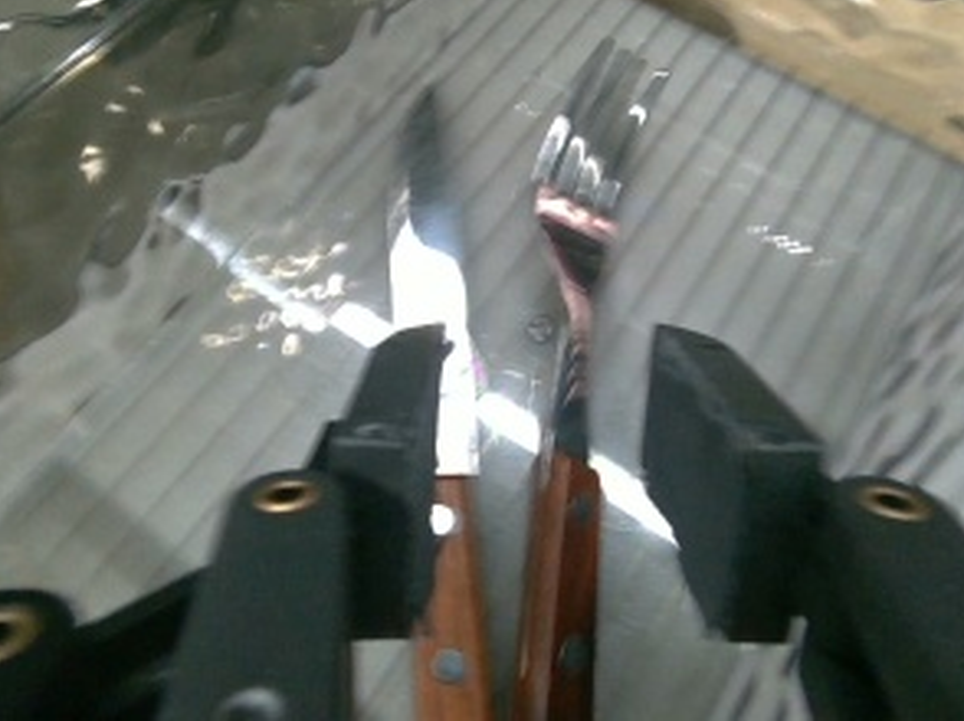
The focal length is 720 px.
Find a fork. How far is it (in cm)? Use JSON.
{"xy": [585, 149], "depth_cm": 19.6}
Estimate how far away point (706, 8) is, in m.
0.214
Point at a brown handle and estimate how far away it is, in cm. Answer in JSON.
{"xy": [555, 680], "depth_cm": 12.8}
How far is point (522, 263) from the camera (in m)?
0.181
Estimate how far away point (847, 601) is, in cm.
6.1
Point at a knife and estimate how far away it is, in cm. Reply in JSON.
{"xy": [424, 276], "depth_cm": 17.8}
